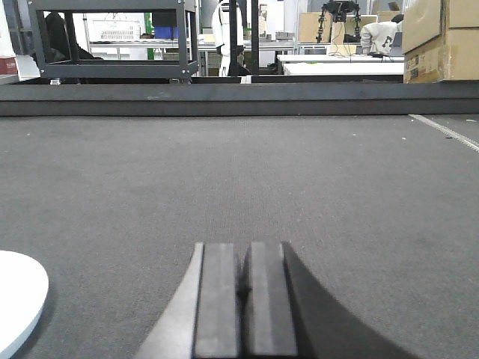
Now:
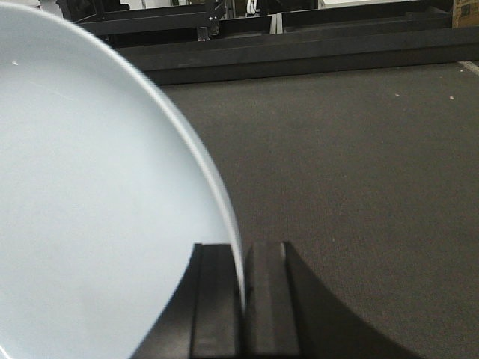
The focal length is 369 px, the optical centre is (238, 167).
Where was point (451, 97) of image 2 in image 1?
[403, 138]
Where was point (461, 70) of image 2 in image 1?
[412, 120]
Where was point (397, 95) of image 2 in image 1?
[354, 134]
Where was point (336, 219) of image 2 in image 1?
[294, 225]
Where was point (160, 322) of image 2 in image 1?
on the gripper
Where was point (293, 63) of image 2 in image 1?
[259, 102]
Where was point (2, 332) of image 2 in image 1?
out of view
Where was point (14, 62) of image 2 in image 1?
out of view
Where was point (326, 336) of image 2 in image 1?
on the gripper
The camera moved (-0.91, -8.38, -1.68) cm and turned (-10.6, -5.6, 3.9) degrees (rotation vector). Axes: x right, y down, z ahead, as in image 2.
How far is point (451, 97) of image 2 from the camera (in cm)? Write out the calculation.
In image 1: (403, 138)
Lens distortion: small
Corrected for the turn = (403, 138) rotated by (10.6, 5.6, -3.9) degrees = (451, 50)
Disparity in y = 50 - 97 = -47 px
Pixels from centre = 50 - 167 = -117 px
Depth = (focal length · move down - pixels from centre · move ahead) / disparity = (369 · (-8.38) - (-117) · (-1.68)) / (-47) = (-3092.22 - 196.56) / (-47) = -3288.78 / (-47) = 70.0 cm
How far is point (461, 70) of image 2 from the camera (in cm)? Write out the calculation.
In image 1: (412, 120)
Lens distortion: small
Corrected for the turn = (412, 120) rotated by (10.6, 5.6, -3.9) degrees = (462, 29)
Disparity in y = 29 - 70 = -41 px
Pixels from centre = 29 - 167 = -138 px
Depth = (focal length · move down - pixels from centre · move ahead) / disparity = (369 · (-8.38) - (-138) · (-1.68)) / (-41) = (-3092.22 - 231.84) / (-41) = -3324.06 / (-41) = 81.1 cm
